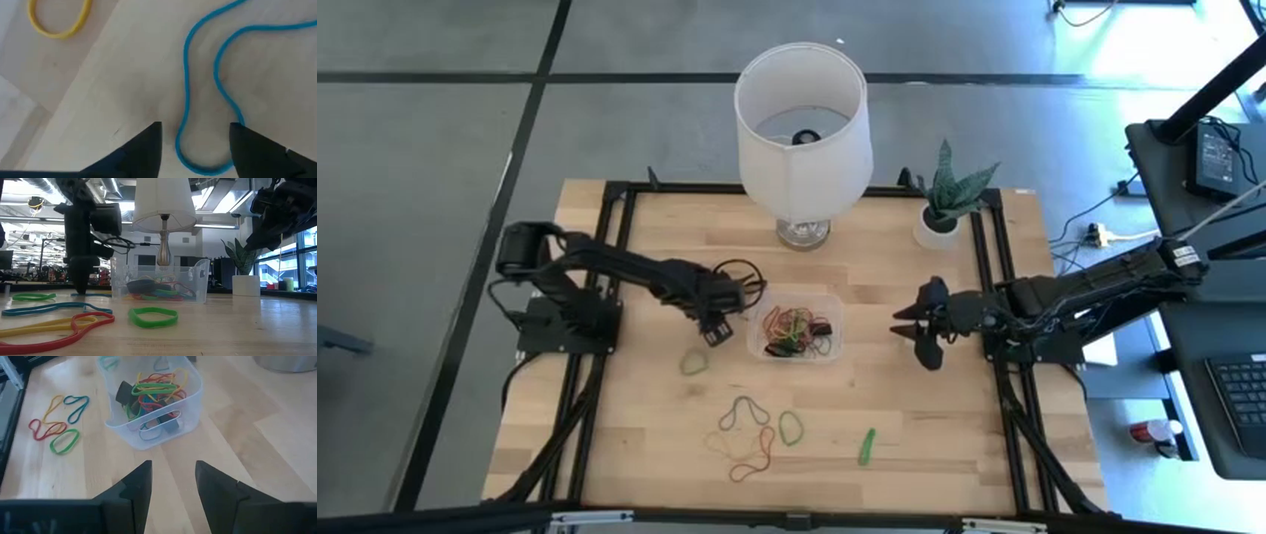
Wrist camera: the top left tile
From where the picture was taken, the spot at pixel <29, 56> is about 4.9 inches away.
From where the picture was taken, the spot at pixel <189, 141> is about 4.3 inches away.
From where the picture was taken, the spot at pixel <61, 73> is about 4.7 inches away.
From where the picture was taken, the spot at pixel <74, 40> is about 4.5 inches away.
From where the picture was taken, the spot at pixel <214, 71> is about 4.0 inches away.
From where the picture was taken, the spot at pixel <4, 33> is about 4.9 inches away.
